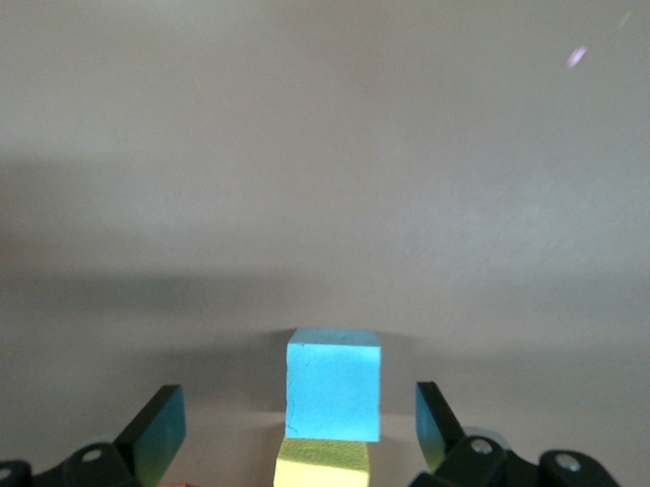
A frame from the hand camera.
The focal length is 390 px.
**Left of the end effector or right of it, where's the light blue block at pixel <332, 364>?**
Right, that's it.

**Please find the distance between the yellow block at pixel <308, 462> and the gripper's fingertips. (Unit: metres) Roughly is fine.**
0.12 m from the fingertips.

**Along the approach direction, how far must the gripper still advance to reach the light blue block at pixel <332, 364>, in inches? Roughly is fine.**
3 in in the pointing direction.

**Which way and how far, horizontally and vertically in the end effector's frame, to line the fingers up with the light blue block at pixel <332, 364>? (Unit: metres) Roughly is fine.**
It's 0.01 m to the right and 0.02 m down in the gripper's frame.

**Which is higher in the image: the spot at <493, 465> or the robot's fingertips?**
The robot's fingertips are higher in the image.

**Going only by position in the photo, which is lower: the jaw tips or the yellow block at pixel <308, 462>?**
In the photo, the yellow block at pixel <308, 462> appears lower than the jaw tips.

